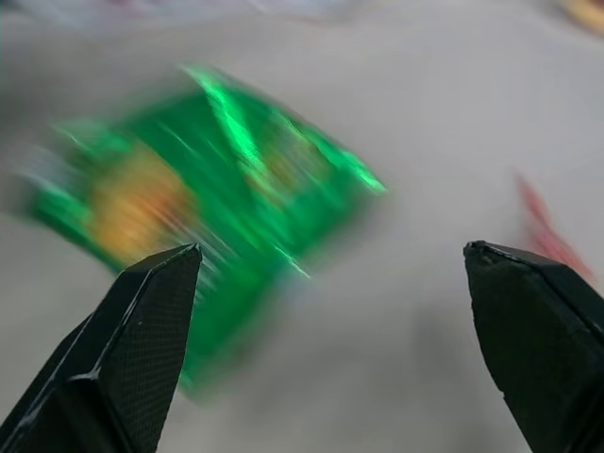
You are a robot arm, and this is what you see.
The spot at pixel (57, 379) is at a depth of 5.6 cm.
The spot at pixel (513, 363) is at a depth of 7.6 cm.
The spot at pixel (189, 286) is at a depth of 9.2 cm.
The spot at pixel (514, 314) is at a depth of 7.6 cm.
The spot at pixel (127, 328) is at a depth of 6.2 cm.
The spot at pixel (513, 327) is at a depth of 7.6 cm.
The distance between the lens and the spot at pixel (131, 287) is 6.9 cm.
